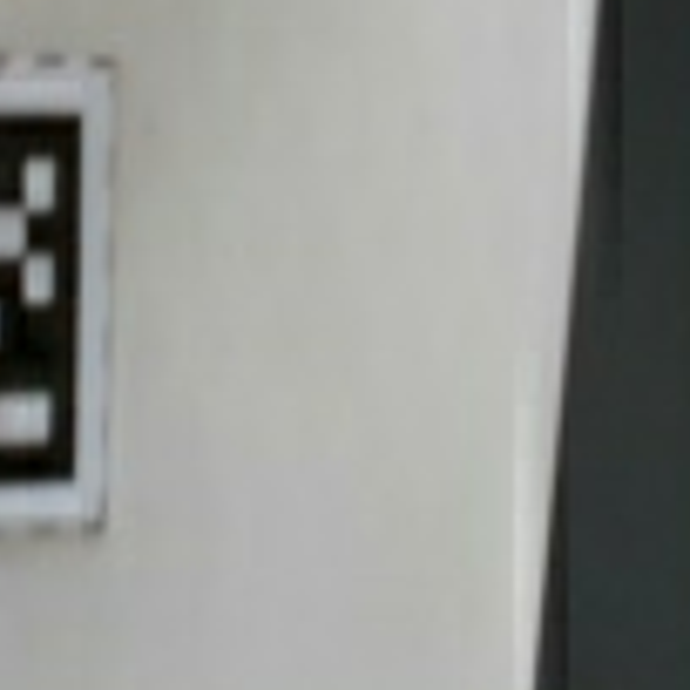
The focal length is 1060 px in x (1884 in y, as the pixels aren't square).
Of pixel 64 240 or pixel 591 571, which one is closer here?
pixel 64 240

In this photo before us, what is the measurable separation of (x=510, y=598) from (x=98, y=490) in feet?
0.145

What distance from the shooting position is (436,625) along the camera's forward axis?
112mm

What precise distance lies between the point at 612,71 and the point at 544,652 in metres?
0.110

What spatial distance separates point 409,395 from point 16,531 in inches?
1.51

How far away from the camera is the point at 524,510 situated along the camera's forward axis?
11.4 cm

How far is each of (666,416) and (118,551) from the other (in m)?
0.278

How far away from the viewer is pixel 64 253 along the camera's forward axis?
0.092 m

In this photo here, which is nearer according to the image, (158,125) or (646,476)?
(158,125)

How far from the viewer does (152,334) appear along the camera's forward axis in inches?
3.80

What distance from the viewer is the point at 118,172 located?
0.304 ft

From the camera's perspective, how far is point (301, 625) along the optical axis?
107 millimetres

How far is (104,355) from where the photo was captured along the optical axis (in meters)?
0.095

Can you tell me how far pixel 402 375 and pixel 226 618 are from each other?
0.072 feet

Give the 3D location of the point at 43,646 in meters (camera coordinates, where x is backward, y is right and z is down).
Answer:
(-0.098, -0.028, 0.016)

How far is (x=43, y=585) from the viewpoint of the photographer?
0.318 ft

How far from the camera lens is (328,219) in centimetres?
10.1

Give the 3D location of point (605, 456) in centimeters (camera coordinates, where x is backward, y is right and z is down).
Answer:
(-34.4, 8.1, 1.9)

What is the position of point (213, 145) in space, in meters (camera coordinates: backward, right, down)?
(-0.095, -0.012, -0.010)

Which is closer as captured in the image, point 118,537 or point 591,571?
point 118,537

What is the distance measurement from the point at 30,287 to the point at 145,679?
25 mm
